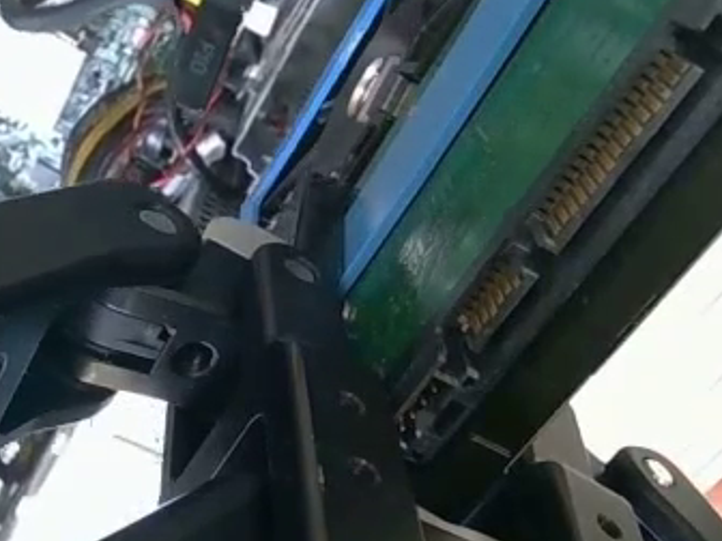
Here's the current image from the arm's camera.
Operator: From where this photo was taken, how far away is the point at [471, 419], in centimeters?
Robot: About 11.0 centimeters.
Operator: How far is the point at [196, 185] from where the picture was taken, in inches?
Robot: Estimated at 13.5 inches.
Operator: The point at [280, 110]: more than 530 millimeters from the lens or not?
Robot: no
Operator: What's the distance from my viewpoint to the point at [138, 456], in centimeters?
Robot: The depth is 28.2 centimeters.
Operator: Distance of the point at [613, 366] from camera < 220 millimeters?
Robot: no
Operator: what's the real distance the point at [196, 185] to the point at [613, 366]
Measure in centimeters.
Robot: That's roughly 25.8 centimeters.
